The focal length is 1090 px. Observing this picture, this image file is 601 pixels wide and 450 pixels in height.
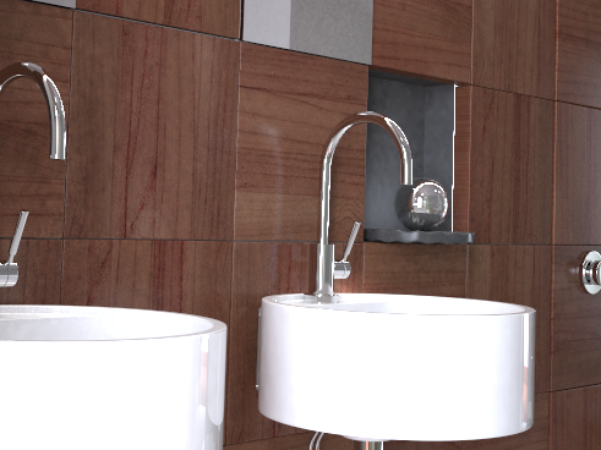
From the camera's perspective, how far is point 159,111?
62.9 inches

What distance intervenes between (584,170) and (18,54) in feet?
4.84

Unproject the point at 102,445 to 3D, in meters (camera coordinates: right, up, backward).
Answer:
(-0.19, -0.21, -1.05)

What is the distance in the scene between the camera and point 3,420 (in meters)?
1.02

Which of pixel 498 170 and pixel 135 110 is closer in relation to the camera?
pixel 135 110

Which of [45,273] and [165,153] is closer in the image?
[45,273]

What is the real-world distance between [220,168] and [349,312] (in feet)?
1.13

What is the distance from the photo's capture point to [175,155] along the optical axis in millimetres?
1623

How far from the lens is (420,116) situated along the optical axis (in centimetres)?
224

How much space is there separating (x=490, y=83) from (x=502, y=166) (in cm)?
17

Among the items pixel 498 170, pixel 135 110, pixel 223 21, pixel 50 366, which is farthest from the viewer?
pixel 498 170

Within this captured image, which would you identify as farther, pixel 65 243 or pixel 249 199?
pixel 249 199

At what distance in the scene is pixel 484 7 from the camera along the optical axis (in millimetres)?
2195

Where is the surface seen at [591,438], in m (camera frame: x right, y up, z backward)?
(0.66, -0.48, -2.52)

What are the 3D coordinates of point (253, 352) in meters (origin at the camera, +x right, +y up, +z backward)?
(-0.07, -0.20, -1.75)

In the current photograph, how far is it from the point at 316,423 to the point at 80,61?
0.60m

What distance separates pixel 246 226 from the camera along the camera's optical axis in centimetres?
173

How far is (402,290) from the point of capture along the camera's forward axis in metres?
2.02

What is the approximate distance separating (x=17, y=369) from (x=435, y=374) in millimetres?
640

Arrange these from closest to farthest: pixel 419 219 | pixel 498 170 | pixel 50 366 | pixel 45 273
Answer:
pixel 50 366, pixel 45 273, pixel 419 219, pixel 498 170

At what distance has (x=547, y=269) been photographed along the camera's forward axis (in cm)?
238

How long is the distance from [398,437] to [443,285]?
26.6 inches

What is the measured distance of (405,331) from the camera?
147 cm
